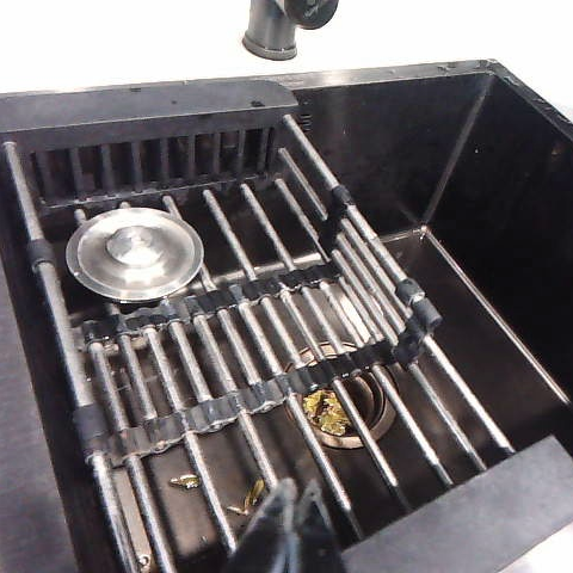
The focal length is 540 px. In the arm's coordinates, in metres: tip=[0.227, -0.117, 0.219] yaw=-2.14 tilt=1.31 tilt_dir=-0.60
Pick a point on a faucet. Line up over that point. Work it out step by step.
Faucet: pixel (273, 20)
Going straight down, the gripper lands: below the picture
Offset right in the picture ≈ -0.053 m
Offset up in the picture ≈ 0.432 m
Picture right, in the arm's axes = (cos(yaw), sin(yaw)) = (cos(-2.14), sin(-2.14)) = (-0.539, -0.842)
Picture up, in the arm's axes = (-sin(yaw), cos(yaw)) = (0.842, -0.539)
Move = offset right × picture right + offset up × picture up = -0.053 × (-0.539, -0.842) + 0.432 × (0.842, -0.539) = (0.392, -0.188) m
Goal = tip + move = (0.227, -0.117) + (0.392, -0.188) = (0.619, -0.305) m
Distance to move = √(0.392² + (-0.188)²) = 0.435 m
Lined up already (within 0.02 m)? 0.435 ≥ 0.02, so no
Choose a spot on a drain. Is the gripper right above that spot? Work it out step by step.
Drain: pixel (334, 430)
Going straight down, the gripper lands: below the picture
Offset right in the picture ≈ 0.044 m
Offset up in the picture ≈ 0.224 m
Picture right, in the arm's axes = (cos(yaw), sin(yaw)) = (cos(-2.14), sin(-2.14)) = (-0.539, -0.842)
Picture up, in the arm's axes = (-sin(yaw), cos(yaw)) = (0.842, -0.539)
Move = offset right × picture right + offset up × picture up = 0.044 × (-0.539, -0.842) + 0.224 × (0.842, -0.539) = (0.165, -0.158) m
Goal = tip + move = (0.227, -0.117) + (0.165, -0.158) = (0.392, -0.275) m
Distance to move = √(0.165² + (-0.158)²) = 0.228 m
Lined up (within 0.02 m)? 0.228 ≥ 0.02, so no
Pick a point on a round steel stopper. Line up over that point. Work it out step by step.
Round steel stopper: pixel (133, 256)
Going straight down, the gripper lands: below the picture
Offset right in the picture ≈ -0.117 m
Offset up in the picture ≈ 0.230 m
Picture right, in the arm's axes = (cos(yaw), sin(yaw)) = (cos(-2.14), sin(-2.14)) = (-0.539, -0.842)
Picture up, in the arm's axes = (-sin(yaw), cos(yaw)) = (0.842, -0.539)
Move = offset right × picture right + offset up × picture up = -0.117 × (-0.539, -0.842) + 0.230 × (0.842, -0.539) = (0.257, -0.025) m
Goal = tip + move = (0.227, -0.117) + (0.257, -0.025) = (0.484, -0.142) m
Distance to move = √(0.257² + (-0.025)²) = 0.258 m
Lined up already (within 0.02 m)? 0.258 ≥ 0.02, so no
